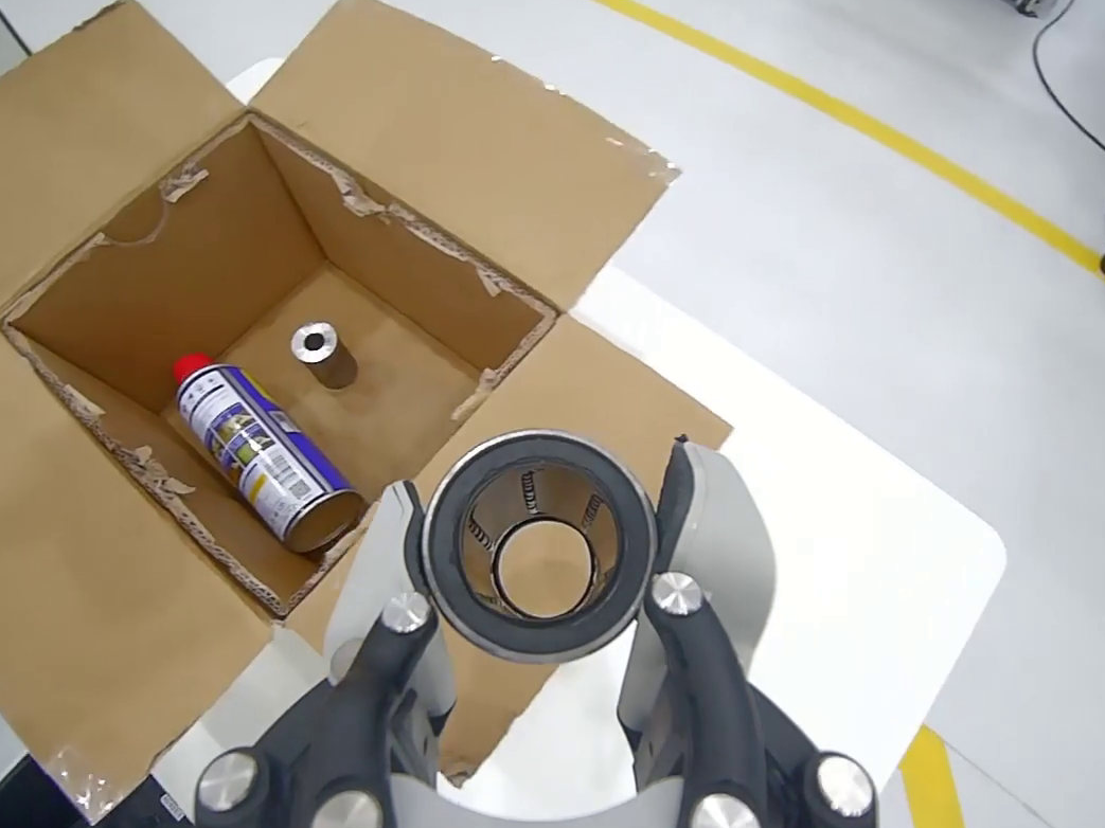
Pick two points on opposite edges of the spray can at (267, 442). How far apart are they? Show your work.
Real size ≈ 6.2 cm
Endpoints: (228, 478), (291, 421)
Size in pixels = √((291 − 228)² + (478 − 421)²) = 85 px
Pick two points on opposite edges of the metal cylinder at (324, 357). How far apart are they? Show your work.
Real size ≈ 5.9 cm
Endpoints: (303, 325), (343, 387)
Size in pixels = √((343 − 303)² + (387 − 325)²) = 74 px
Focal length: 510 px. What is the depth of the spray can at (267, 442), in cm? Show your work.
Distance = focal length × real size ÷ size in pixels = 510 × 6.2 ÷ 85 = 37.2 cm
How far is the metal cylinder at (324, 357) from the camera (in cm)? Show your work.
Distance = focal length × real size ÷ size in pixels = 510 × 5.9 ÷ 74 = 40.7 cm
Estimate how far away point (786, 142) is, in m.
1.437
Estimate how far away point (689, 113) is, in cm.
147.1
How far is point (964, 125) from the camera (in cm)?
147.1
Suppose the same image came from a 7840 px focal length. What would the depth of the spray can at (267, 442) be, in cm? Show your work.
Distance = focal length × real size ÷ size in pixels = 7840 × 6.2 ÷ 85 = 571.9 cm
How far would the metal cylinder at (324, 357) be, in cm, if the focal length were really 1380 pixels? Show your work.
Distance = focal length × real size ÷ size in pixels = 1380 × 5.9 ÷ 74 = 110.0 cm
